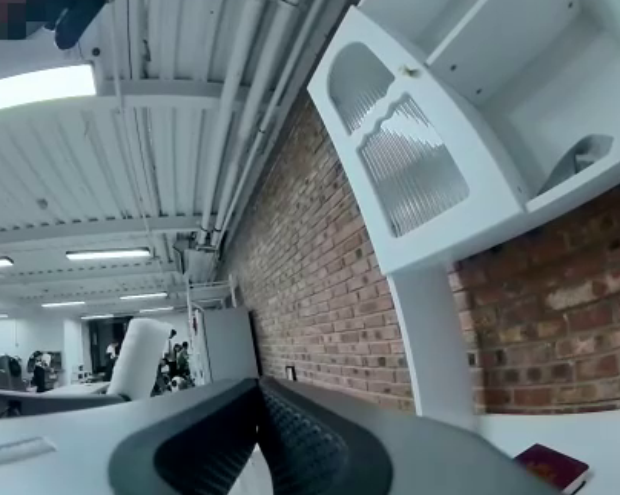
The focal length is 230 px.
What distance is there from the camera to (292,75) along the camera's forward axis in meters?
1.214

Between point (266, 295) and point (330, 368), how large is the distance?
92.4 cm

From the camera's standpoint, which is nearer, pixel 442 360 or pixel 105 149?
pixel 442 360

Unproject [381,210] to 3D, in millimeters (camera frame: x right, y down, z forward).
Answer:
(152, -78, 499)

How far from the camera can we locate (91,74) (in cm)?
68.6

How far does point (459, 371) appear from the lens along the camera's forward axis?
0.504 meters

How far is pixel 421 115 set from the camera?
0.402 m

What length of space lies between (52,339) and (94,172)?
205.93 inches

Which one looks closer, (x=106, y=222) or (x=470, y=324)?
(x=470, y=324)

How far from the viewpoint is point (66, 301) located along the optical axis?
3105mm

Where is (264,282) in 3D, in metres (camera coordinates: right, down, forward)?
(-0.380, 0.300, 1.934)

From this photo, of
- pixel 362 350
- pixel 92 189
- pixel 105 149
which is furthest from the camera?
pixel 92 189

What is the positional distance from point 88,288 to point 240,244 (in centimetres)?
364.6

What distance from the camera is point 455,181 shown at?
0.368 metres

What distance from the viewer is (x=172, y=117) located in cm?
147.5

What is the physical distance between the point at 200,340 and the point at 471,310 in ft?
7.228

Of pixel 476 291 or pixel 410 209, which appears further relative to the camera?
pixel 476 291

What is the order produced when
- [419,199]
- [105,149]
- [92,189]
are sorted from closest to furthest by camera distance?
[419,199] < [105,149] < [92,189]

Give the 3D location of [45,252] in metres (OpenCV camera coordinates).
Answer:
(-3.963, -0.020, 2.151)

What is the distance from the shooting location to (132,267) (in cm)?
330.3

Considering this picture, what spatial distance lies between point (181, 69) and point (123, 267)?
3558mm

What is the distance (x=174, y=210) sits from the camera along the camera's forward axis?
8.396 ft

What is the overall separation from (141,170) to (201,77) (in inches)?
43.51
